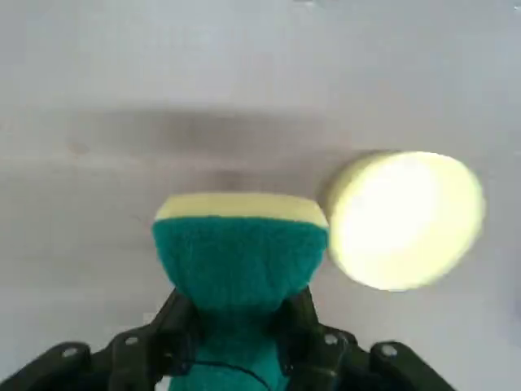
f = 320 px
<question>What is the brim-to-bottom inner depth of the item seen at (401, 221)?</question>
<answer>31 mm.</answer>
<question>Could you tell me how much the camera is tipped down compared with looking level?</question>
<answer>67 degrees.</answer>
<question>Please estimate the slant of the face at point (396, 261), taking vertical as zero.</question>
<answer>37 degrees.</answer>
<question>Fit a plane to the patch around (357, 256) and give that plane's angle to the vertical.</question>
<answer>35 degrees.</answer>
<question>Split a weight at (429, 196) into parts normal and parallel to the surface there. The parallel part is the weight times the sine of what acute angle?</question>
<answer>41 degrees.</answer>
